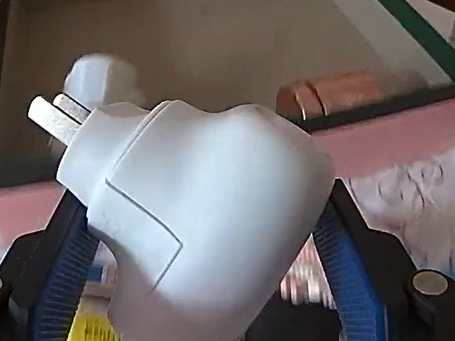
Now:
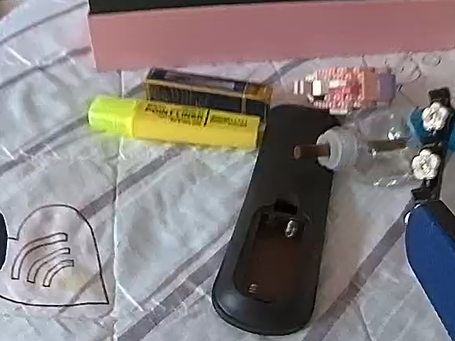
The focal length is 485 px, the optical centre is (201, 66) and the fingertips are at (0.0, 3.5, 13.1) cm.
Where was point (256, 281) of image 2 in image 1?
out of view
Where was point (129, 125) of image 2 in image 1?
out of view
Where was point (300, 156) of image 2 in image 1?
out of view
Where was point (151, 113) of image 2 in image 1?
[92, 340]
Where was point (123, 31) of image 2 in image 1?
[30, 210]
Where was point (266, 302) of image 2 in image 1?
out of view
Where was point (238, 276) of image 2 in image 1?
out of view
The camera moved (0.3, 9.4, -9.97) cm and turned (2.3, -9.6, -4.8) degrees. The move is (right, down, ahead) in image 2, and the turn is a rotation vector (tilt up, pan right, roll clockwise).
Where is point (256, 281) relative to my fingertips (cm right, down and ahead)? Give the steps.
Match in image 1: out of view, so can't triangulate
Depth ≈ 19.0 cm
Right of the camera ≈ 2.3 cm
Down from the camera ≈ 9.1 cm
Offset = (right, down, depth) - fingertips = (2.3, 9.1, 19.0) - (0.0, 3.5, 13.1) = (2.3, 5.6, 5.9) cm
Between the fingers? no
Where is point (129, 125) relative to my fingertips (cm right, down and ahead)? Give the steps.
Match in image 1: out of view, so can't triangulate
Depth ≈ 27.8 cm
Right of the camera = (x - centre x) · depth / focal length = (129 - 201) · 27.8 / 485 = -4.1 cm
Down from the camera = (y - centre y) · depth / focal length = (125 - 66) · 27.8 / 485 = 3.4 cm
Offset = (right, down, depth) - fingertips = (-4.1, 3.4, 27.8) - (0.0, 3.5, 13.1) = (-4.1, -0.1, 14.7) cm
Between the fingers? no
